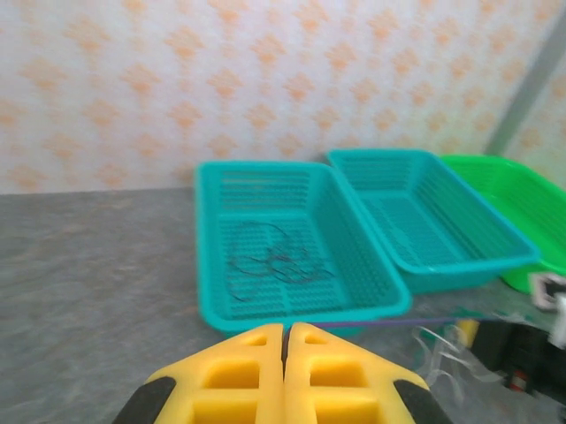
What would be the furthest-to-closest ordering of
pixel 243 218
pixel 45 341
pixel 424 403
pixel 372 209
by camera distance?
pixel 372 209 → pixel 243 218 → pixel 45 341 → pixel 424 403

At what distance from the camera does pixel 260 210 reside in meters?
0.686

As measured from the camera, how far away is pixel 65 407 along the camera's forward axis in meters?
0.379

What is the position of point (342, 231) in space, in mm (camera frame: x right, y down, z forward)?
(109, 32, 592)

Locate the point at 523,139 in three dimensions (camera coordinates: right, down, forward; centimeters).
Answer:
(59.8, -18.1, 84.3)

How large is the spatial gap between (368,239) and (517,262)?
23.0 centimetres

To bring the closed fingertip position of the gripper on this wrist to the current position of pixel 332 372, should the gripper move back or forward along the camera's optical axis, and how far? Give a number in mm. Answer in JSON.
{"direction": "back", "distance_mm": 21}

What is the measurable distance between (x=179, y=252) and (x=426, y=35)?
62.1 centimetres

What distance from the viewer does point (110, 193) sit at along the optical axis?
68.2 centimetres

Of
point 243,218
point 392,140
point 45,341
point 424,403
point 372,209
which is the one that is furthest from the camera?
point 392,140

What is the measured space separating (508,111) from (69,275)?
999 millimetres

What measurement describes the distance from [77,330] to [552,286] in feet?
1.849

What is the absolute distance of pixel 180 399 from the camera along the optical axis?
0.191 ft

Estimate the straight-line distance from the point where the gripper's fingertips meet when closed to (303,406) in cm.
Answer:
3.7

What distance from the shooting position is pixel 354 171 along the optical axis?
2.507ft

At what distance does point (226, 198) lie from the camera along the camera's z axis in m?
0.659

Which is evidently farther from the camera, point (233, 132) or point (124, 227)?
point (233, 132)

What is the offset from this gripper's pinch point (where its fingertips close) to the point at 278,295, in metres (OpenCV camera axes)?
(-0.002, 0.093, 0.445)

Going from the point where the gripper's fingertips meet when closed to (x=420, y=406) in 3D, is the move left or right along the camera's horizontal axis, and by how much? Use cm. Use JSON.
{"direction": "right", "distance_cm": 2.2}

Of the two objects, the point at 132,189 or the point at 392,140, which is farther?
the point at 392,140

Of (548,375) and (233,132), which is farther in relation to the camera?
(233,132)

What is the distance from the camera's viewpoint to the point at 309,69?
65.1 cm

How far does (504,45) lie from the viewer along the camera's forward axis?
73.3 centimetres

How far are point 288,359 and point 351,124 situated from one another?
0.732 m

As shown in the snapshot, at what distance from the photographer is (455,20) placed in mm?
669

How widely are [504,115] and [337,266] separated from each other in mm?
626

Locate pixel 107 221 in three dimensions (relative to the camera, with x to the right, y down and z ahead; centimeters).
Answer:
(-30.5, 1.5, 61.7)
